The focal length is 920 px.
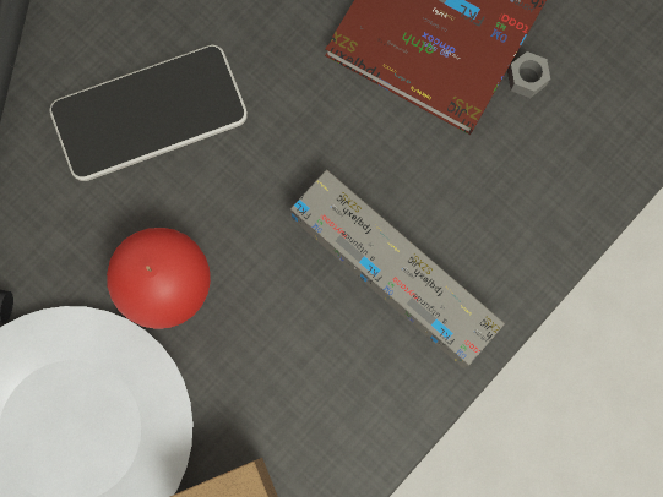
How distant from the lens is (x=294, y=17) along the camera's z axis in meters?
0.829

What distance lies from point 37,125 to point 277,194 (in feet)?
0.715

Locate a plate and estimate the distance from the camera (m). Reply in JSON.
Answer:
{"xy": [65, 433], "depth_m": 0.752}

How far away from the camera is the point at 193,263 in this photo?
28.36 inches

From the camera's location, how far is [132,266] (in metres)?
0.709

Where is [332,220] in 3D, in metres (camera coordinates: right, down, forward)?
(0.001, -0.023, 0.754)

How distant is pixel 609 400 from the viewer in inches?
56.78

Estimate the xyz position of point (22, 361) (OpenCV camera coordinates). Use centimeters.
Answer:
(-25.5, 9.4, 75.9)

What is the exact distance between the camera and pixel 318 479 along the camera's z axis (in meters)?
0.750

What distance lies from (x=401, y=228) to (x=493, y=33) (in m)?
0.191

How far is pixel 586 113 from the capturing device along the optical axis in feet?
2.667

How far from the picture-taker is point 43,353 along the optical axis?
76.1cm

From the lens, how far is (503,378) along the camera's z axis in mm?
1448

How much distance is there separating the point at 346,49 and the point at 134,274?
273mm
